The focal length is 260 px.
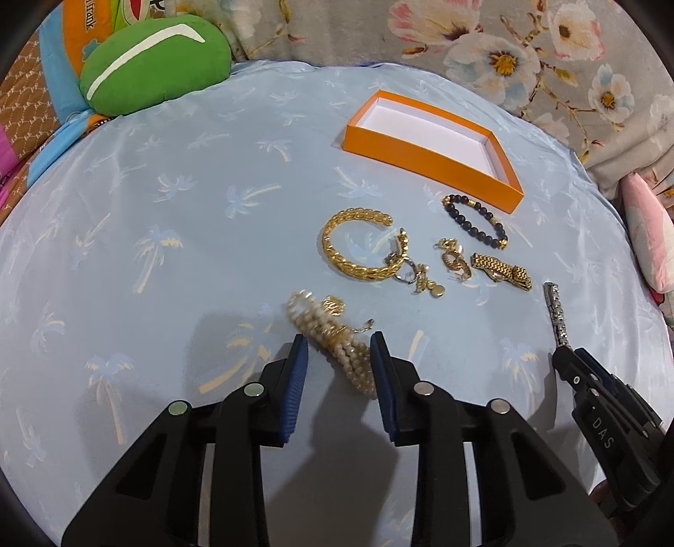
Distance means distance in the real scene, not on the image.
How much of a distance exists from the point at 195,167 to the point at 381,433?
261 mm

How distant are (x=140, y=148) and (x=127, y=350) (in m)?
0.264

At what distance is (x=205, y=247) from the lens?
0.513 feet

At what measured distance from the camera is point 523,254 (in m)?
0.206

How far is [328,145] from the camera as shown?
0.847ft

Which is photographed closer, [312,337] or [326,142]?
[312,337]

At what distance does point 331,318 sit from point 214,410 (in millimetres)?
81

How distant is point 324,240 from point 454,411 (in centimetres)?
12.9

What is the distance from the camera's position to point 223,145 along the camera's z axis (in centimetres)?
23.7

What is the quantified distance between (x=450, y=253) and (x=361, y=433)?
0.141 m

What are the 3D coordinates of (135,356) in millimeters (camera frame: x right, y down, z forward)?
(-112, 47, 107)

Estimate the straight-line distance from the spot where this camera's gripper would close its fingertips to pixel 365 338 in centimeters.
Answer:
1.7

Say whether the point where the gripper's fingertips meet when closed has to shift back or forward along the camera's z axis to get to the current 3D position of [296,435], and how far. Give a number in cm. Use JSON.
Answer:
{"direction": "back", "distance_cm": 2.8}

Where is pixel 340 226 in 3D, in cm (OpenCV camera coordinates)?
(0.2, -3.4, 18.5)

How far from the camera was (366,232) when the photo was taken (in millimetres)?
185

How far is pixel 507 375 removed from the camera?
0.132m

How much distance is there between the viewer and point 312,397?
0.115 metres

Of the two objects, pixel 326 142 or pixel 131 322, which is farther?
pixel 326 142

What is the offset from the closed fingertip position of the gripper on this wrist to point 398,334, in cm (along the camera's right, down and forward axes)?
(3.5, 0.0, 1.1)

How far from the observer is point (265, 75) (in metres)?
0.360

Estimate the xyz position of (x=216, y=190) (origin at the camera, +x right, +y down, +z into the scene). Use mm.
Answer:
(-100, -69, 191)

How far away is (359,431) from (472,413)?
6.1cm

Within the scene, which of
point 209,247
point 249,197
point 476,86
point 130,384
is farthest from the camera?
point 476,86

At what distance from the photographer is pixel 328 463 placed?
9.6 centimetres

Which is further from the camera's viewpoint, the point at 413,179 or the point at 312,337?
the point at 413,179

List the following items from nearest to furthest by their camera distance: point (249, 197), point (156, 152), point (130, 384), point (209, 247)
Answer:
point (130, 384) < point (209, 247) < point (249, 197) < point (156, 152)

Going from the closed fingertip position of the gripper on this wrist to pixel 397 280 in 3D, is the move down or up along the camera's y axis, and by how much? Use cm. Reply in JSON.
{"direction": "up", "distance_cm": 3.0}
